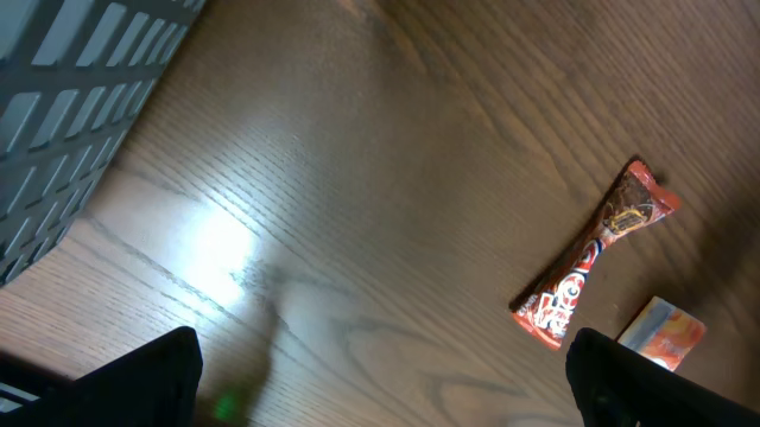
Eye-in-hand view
Prompt: Figure out whether the packet at (639, 202) lies left or right of the hand.
Response: right

Prompt: how much sideways and how much vertical for the gripper to target the grey slatted bin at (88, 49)
Round it.
Response: left 12cm / up 6cm

Prompt: What depth does the camera see the packet at (639, 202) at? Round it.
Response: 33cm

